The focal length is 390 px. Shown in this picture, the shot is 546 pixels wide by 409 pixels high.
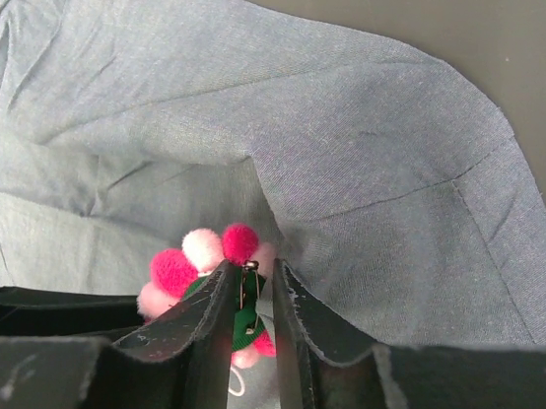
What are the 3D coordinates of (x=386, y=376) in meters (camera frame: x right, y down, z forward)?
(0.011, 0.016, 0.036)

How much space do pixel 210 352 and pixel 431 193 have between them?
0.332 feet

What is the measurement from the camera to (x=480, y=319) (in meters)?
0.137

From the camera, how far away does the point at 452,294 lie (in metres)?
0.138

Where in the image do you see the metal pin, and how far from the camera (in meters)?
[248, 282], 0.150 meters

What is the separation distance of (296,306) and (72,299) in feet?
0.327

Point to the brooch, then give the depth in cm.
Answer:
(198, 255), 14.8 cm

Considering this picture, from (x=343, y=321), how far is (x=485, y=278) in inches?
3.03

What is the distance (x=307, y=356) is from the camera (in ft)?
0.219

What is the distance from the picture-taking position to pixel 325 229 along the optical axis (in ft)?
0.452

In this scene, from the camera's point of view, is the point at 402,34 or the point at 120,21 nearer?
the point at 402,34

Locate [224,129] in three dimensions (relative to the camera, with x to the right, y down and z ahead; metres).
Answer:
(-0.020, -0.030, 0.158)

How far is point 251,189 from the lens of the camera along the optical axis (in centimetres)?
18.4

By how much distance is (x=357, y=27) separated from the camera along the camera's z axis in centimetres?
16.5

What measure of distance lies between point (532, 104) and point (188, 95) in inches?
5.56

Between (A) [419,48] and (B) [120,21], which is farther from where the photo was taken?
(B) [120,21]

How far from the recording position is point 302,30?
6.96 inches

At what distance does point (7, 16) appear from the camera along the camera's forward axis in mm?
278

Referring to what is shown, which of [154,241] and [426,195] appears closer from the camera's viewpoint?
[426,195]
